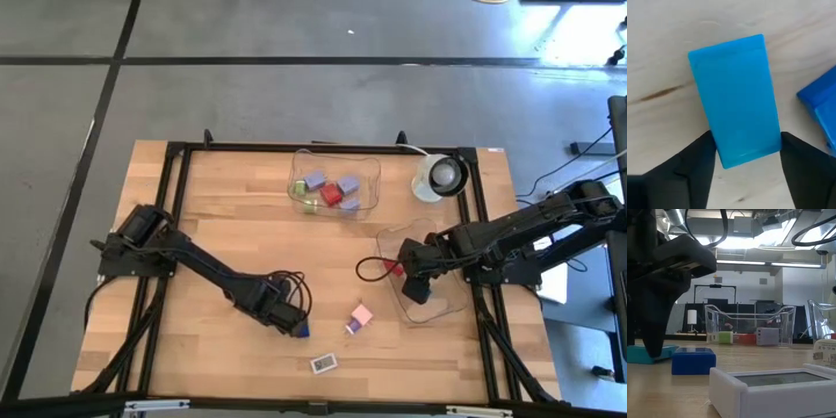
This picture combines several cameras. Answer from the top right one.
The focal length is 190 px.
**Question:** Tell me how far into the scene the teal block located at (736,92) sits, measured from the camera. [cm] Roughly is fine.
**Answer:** about 9 cm

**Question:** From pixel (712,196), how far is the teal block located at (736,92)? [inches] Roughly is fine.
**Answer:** about 3 in

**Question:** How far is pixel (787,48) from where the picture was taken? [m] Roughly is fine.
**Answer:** about 0.10 m

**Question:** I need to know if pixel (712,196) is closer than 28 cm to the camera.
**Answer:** yep

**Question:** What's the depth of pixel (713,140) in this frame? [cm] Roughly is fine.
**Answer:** about 9 cm

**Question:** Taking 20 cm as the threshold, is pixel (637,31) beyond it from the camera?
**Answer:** nope

